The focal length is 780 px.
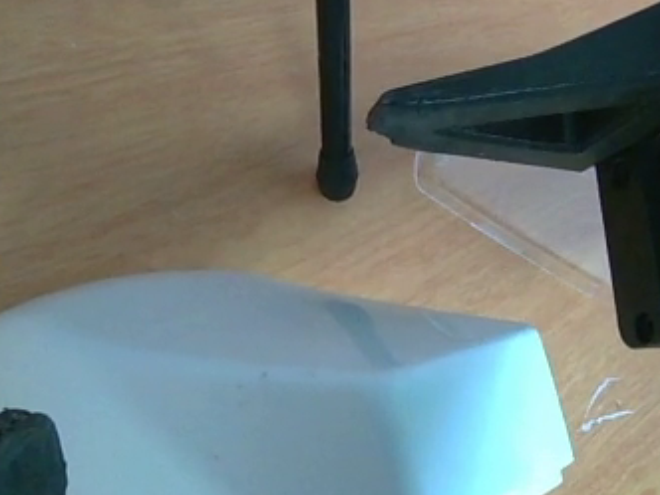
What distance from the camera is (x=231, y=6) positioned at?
0.351 metres

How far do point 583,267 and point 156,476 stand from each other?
1.074ft

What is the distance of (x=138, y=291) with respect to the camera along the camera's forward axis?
0.766 ft

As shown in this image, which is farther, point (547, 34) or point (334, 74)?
point (547, 34)

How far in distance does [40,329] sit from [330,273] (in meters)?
0.152

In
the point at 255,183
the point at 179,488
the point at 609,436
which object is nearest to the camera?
the point at 179,488

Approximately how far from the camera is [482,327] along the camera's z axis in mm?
137

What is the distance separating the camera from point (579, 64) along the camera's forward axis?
0.483 feet

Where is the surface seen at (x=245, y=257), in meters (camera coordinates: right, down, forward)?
(-0.035, 0.004, 0.329)

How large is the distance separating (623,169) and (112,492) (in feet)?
0.472

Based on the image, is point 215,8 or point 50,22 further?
point 215,8

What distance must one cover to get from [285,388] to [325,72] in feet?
0.638

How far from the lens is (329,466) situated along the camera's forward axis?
12.4 centimetres

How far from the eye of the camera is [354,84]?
0.379 meters

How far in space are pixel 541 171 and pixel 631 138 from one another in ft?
0.857

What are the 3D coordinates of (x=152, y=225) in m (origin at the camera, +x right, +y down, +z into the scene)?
(-0.069, -0.009, 0.311)

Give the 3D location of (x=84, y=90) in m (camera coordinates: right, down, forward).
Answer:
(-0.095, -0.062, 0.308)

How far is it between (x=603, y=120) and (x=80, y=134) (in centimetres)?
20.5

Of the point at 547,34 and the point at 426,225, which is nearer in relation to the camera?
the point at 426,225

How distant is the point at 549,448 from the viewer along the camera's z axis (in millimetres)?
129

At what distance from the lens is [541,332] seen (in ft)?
1.345

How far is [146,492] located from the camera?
0.549 feet

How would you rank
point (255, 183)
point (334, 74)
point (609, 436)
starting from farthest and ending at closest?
point (609, 436)
point (255, 183)
point (334, 74)
